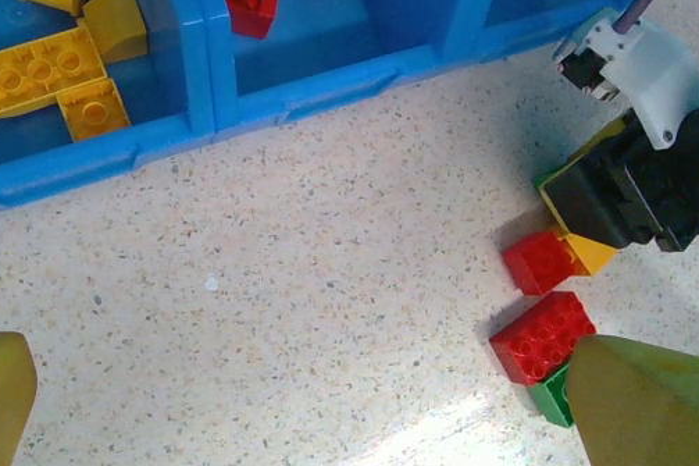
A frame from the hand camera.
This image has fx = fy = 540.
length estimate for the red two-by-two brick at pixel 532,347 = 6.5 centimeters.
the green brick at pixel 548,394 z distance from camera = 33.3 centimeters.
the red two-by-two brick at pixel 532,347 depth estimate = 33.9 centimeters.
